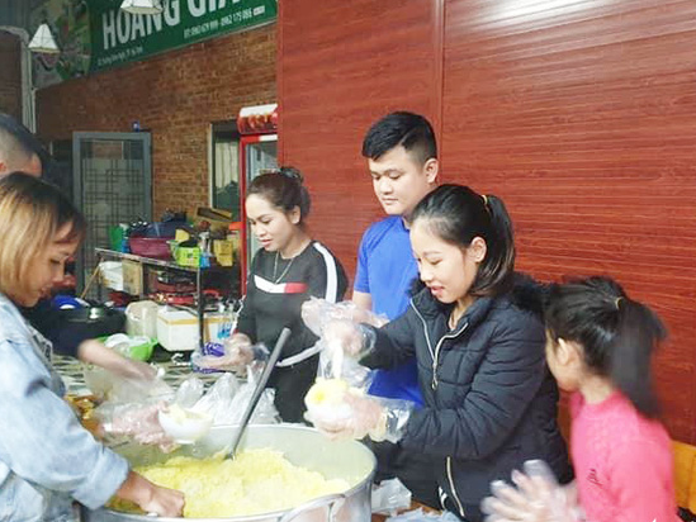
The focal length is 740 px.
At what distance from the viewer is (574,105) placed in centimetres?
255

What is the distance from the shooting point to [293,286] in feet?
7.87

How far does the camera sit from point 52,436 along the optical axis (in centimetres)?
109

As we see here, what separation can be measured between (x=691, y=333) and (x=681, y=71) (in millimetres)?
783

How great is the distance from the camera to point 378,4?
335 cm

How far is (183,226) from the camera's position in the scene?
7.43m

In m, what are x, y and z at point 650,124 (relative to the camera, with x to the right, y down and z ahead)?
(0.93, -0.42, 2.34)

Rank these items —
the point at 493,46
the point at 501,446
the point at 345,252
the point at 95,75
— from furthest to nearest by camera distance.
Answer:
the point at 95,75 > the point at 345,252 > the point at 493,46 > the point at 501,446

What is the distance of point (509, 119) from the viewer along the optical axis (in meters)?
2.78

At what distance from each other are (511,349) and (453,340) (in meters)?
0.12

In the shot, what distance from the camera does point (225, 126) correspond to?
24.6 feet

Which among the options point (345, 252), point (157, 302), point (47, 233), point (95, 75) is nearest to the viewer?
point (47, 233)

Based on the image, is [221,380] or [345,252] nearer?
[221,380]

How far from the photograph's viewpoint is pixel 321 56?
3698mm

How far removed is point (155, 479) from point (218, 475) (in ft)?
0.39

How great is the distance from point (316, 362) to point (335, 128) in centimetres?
159

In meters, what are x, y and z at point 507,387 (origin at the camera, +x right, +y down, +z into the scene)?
(0.30, 0.24, 1.40)

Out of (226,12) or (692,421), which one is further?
(226,12)

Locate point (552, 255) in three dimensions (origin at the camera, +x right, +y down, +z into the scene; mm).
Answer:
(721, -20, 2666)

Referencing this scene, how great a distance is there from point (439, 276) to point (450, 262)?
0.04 m

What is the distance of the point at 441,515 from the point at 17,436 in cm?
81

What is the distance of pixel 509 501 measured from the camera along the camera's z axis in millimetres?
1247

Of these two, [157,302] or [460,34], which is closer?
[460,34]
